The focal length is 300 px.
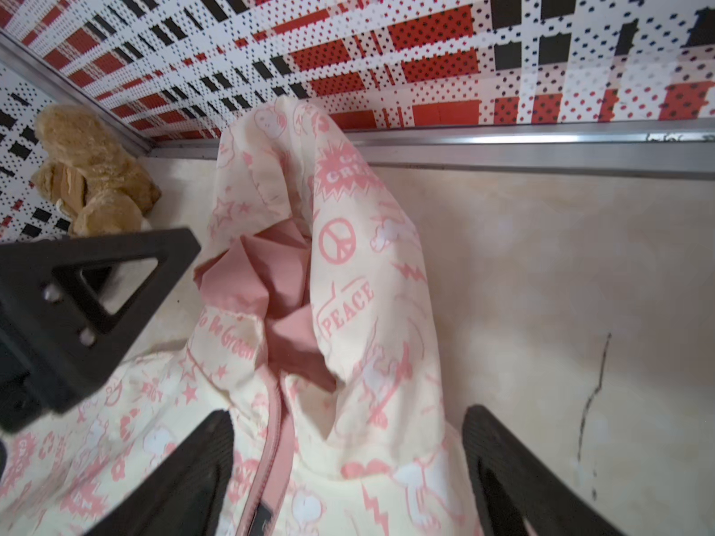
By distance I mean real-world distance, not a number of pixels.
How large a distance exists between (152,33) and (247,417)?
0.426 meters

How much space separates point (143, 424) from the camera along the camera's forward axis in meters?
0.277

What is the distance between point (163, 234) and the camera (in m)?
0.156

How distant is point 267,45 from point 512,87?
24.5cm

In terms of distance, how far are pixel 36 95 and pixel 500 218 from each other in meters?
0.758

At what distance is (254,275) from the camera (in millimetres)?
253

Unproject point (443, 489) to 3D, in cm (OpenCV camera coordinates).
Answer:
(4.4, 10.7, 15.9)

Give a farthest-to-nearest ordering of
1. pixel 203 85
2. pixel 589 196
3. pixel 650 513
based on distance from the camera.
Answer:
1. pixel 203 85
2. pixel 589 196
3. pixel 650 513

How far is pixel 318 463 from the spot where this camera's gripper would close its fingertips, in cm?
11.1

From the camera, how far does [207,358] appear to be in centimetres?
25.1

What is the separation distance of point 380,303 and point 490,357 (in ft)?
0.256

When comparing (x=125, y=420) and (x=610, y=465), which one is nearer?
(x=610, y=465)

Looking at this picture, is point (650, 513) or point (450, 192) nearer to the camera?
point (650, 513)

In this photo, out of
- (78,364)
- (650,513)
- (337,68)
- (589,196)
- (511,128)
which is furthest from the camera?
(337,68)

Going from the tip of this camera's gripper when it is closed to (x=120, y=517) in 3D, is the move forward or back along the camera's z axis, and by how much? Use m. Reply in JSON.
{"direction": "back", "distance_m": 0.039}

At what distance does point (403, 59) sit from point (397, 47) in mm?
12

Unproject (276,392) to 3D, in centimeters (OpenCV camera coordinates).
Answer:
(-6.0, 8.4, 21.8)

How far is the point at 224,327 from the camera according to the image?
25.5 centimetres

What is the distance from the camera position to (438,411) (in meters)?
0.169

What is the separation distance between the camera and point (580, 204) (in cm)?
20.7

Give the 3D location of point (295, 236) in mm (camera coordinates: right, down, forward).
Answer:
(-58, -28, 278)

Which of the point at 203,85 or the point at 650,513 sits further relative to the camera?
the point at 203,85

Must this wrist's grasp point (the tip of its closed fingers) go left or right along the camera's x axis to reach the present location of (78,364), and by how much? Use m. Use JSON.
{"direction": "left", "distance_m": 0.113}

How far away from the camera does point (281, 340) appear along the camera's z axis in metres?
0.235

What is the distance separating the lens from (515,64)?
0.800ft

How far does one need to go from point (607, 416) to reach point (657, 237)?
3.93 inches

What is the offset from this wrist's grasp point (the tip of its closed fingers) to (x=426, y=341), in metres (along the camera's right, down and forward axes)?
(0.044, -0.009, 0.084)
